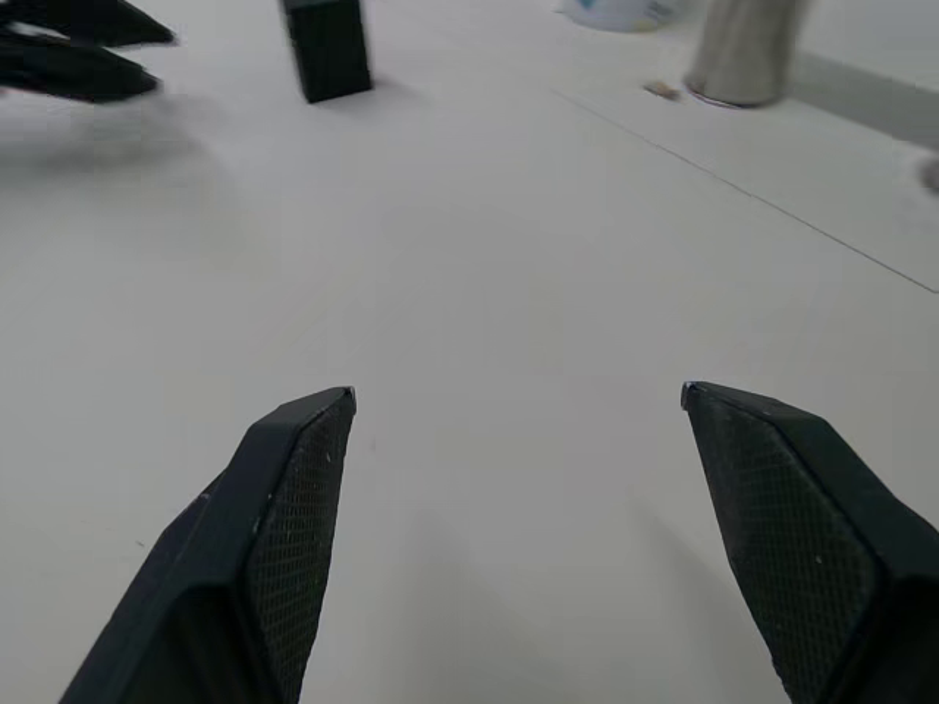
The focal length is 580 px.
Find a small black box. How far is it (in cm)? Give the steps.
Position in the image: (327, 33)
Edges: (294, 52), (364, 39)
Size in pixels = √((364 − 294)² + (52 − 39)²) = 71 px
Actual size ≈ 4.2 cm
Distance = focal length × actual size ÷ size in pixels = 580 × 4.2 ÷ 71 = 34.3 cm
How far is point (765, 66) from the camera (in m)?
0.325
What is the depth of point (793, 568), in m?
0.070
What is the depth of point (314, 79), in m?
0.344
